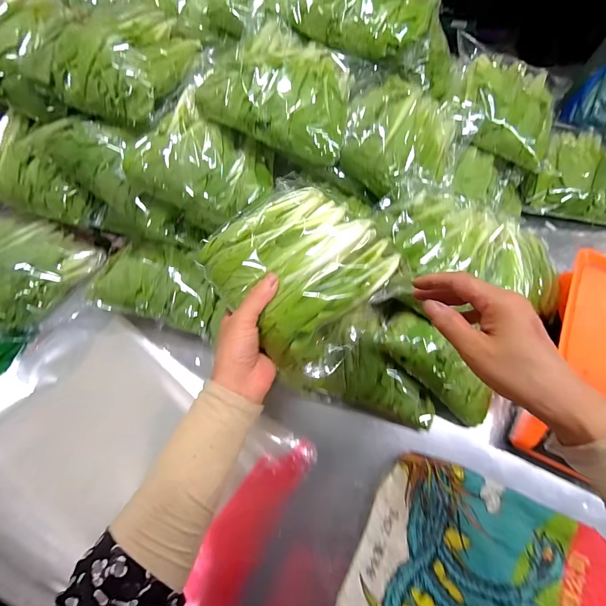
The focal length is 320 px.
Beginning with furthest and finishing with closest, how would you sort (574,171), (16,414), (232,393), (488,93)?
1. (574,171)
2. (488,93)
3. (16,414)
4. (232,393)

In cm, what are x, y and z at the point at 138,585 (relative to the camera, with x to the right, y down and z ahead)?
(-12.1, 20.9, 24.0)

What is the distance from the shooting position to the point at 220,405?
0.28 m

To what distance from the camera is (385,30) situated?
442mm

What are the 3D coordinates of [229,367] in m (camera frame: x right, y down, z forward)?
(-0.067, 0.059, 0.293)

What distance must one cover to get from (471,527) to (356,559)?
0.16 m

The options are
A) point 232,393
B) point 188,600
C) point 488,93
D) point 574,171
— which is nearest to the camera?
point 232,393

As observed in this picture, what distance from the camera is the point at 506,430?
19.33 inches

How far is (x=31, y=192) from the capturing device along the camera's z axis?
482mm

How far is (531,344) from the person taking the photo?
22.9 cm

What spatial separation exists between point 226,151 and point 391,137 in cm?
23.0

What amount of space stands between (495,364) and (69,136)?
569mm

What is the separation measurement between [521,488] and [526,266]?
1.035ft

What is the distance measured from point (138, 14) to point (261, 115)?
252 millimetres

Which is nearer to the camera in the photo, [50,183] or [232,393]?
[232,393]

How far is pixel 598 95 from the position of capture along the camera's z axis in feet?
2.36

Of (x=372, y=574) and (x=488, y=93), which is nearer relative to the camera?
(x=372, y=574)

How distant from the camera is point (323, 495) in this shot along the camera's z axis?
477mm

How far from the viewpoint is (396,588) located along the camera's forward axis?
417 mm

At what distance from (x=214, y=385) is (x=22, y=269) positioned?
43.5cm

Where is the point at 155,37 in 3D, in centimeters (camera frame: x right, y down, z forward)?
(-20.8, -37.3, 45.5)

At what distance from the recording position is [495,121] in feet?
1.73
